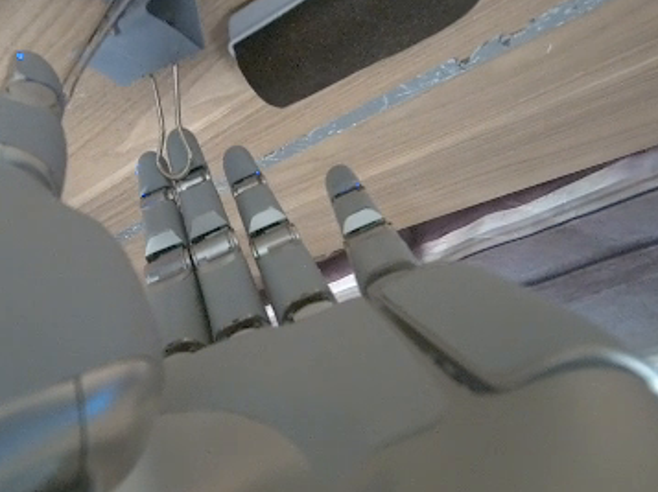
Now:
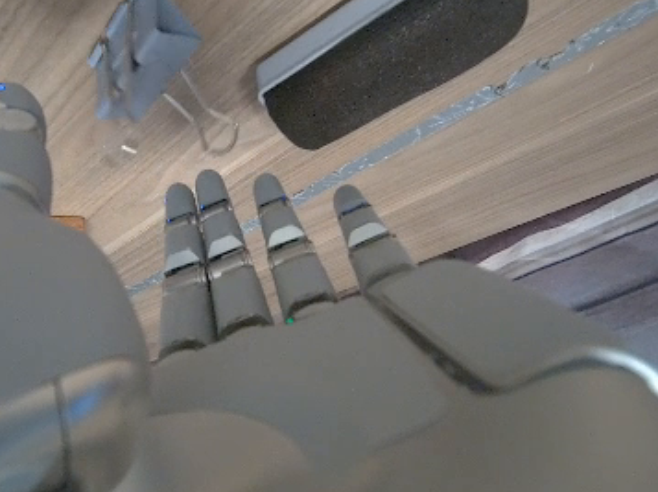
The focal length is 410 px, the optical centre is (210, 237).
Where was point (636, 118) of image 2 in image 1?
[590, 104]
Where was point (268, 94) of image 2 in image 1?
[238, 46]
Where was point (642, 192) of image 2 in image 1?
[593, 178]
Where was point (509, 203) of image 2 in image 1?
[471, 181]
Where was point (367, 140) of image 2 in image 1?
[337, 105]
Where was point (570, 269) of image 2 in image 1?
[522, 248]
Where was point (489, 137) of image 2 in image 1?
[453, 111]
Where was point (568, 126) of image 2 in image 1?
[527, 106]
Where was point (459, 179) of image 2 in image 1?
[424, 152]
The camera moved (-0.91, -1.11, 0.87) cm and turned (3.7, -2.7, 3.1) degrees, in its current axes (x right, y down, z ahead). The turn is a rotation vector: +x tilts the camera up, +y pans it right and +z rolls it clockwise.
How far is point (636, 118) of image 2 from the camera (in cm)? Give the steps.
Same point in image 1: (590, 104)
Lens distortion: small, but non-square pixels can throw off triangulation
Estimated depth ~ 30.6 cm
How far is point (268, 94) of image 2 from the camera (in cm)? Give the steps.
Same point in image 1: (238, 46)
Lens distortion: small, but non-square pixels can throw off triangulation
Estimated depth ~ 19.9 cm
